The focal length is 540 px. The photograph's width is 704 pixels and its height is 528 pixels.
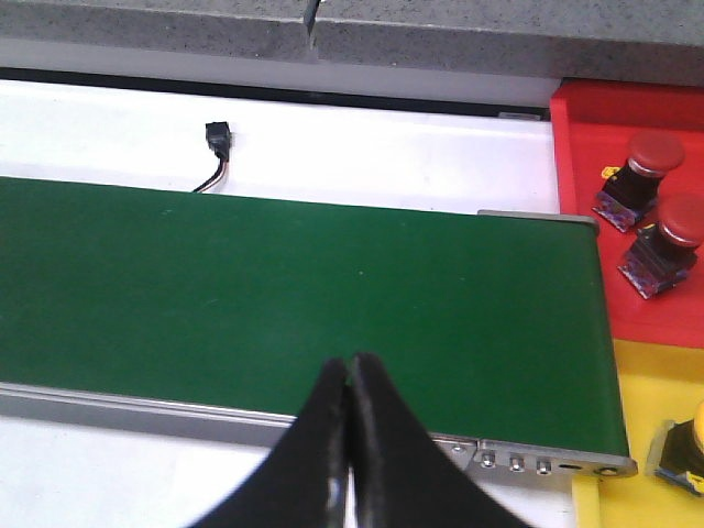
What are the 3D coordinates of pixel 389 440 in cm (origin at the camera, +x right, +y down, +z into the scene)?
(0.6, 2.8, 8.0)

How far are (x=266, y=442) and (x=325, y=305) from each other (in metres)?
0.09

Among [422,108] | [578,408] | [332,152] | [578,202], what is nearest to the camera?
[578,408]

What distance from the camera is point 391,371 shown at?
307 mm

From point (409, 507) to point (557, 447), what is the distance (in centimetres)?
25.0

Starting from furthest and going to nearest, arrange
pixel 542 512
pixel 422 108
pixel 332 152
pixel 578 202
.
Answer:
pixel 422 108
pixel 332 152
pixel 578 202
pixel 542 512

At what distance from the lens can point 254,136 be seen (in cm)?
51.1

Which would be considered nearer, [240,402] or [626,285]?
[240,402]

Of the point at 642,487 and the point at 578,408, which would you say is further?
the point at 642,487

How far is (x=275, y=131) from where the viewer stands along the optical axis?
0.52 meters

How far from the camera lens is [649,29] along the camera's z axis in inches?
17.11

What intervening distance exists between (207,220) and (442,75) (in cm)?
26.1

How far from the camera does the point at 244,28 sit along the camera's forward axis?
465 mm

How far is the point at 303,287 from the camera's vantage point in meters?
0.34

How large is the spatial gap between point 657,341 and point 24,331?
1.288ft

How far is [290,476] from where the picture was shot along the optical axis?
0.232 feet

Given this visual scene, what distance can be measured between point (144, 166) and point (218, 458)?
10.78 inches

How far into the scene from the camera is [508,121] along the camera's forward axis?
0.51 metres

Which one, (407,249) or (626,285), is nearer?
(407,249)

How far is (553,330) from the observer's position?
0.32 meters

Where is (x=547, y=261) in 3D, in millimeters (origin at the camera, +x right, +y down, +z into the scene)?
(126, 6, 344)

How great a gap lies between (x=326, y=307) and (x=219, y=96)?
12.35 inches

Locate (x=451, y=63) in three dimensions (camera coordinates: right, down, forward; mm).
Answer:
(89, -161, 467)
